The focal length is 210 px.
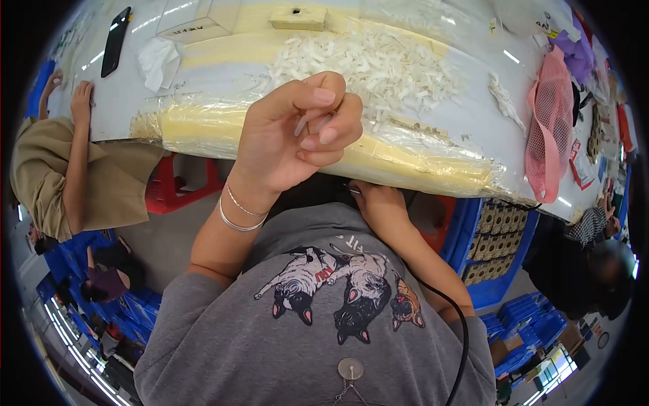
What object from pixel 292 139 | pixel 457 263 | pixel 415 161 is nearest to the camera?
pixel 292 139

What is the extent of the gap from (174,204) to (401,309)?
2.576 ft

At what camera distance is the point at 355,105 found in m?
0.161

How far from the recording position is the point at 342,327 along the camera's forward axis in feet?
0.610

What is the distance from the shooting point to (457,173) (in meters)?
0.247

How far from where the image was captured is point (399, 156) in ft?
0.790

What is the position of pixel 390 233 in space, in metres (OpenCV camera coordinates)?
(0.104, 0.043, 0.327)

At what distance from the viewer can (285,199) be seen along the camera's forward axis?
448 millimetres

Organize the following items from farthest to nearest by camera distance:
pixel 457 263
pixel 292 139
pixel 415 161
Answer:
pixel 457 263, pixel 415 161, pixel 292 139

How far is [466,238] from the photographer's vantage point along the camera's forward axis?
497 millimetres

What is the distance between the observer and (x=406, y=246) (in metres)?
0.321

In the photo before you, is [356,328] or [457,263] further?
[457,263]

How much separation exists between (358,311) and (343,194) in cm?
24.8

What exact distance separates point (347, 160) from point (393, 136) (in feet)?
0.217

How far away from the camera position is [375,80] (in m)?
0.204

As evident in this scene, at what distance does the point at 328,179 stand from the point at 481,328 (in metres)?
0.400

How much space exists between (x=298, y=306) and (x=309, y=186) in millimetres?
287

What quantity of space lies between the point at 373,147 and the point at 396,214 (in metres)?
0.135

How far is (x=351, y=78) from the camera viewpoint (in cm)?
19.8

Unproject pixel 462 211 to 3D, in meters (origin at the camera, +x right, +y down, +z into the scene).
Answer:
(0.405, 0.014, 0.524)

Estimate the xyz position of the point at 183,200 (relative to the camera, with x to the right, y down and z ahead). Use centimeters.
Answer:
(-56.0, -2.4, 67.1)

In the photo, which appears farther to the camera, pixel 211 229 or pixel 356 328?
pixel 211 229
